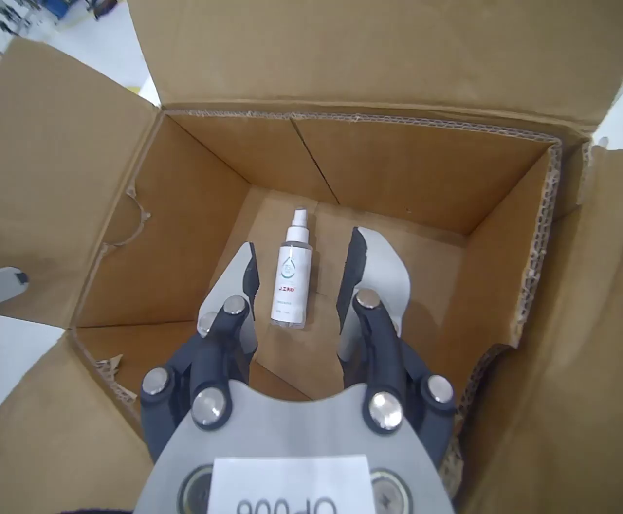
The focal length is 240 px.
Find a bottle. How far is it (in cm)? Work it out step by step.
Position in the image: (288, 297)
Endpoints: (277, 265), (310, 269)
Size in pixels = sqrt((310 - 277)^2 + (269 - 265)^2) = 33 px
Actual size ≈ 3.6 cm
Distance = focal length * actual size / size in pixels = 240 * 3.6 / 33 = 26.2 cm
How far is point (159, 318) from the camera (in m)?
0.28
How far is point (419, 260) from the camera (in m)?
0.25
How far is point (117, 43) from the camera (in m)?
2.11
